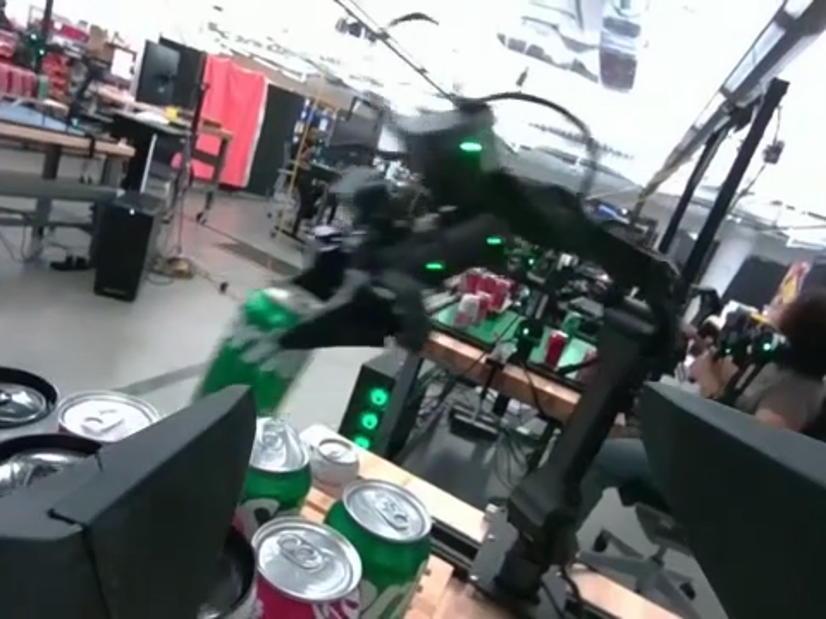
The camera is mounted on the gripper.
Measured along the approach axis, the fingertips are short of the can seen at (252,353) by 263 mm.
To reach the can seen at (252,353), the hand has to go left.
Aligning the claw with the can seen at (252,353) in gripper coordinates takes 116 mm left and 105 mm down.
